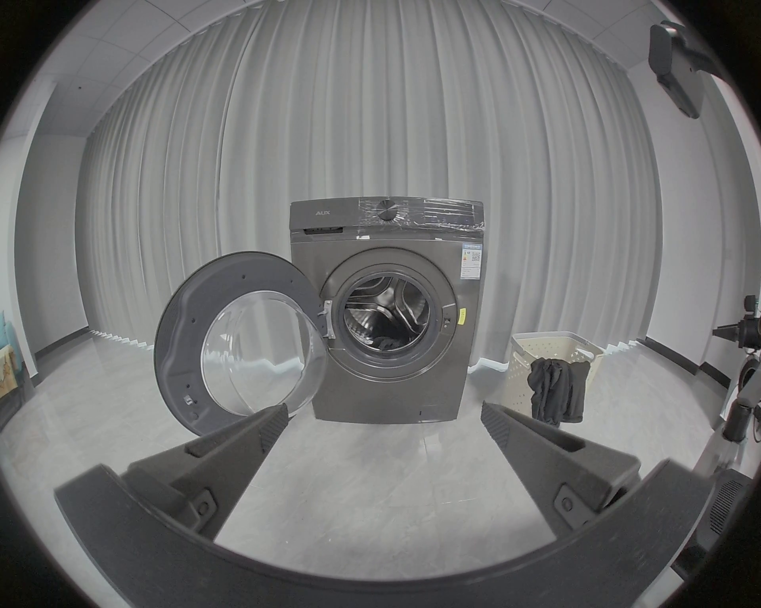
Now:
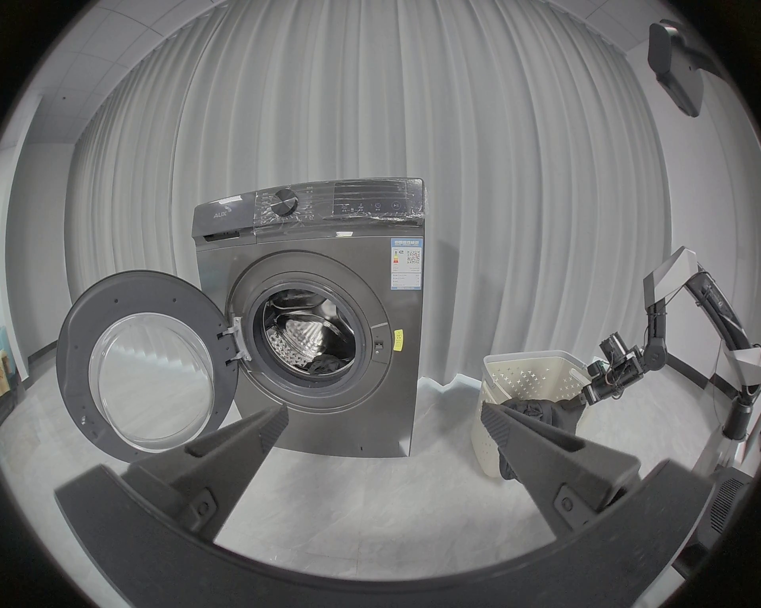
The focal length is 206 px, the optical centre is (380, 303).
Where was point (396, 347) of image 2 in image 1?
[460, 322]
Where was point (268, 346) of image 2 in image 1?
[346, 327]
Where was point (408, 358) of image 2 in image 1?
[468, 331]
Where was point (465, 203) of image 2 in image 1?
[492, 214]
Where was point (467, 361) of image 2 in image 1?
[489, 345]
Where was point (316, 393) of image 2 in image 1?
[389, 364]
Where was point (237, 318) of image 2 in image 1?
[328, 302]
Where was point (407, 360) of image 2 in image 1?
[467, 333]
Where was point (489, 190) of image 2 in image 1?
[510, 203]
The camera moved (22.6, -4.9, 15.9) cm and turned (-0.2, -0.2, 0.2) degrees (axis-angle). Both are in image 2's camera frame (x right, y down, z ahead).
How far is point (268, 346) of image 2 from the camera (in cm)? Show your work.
In image 1: (346, 327)
Lens distortion: too large to triangulate
Estimated depth ≈ 57.4 cm
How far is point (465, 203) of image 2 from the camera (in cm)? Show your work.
In image 1: (492, 214)
Lens distortion: too large to triangulate
Estimated depth ≈ 75.8 cm
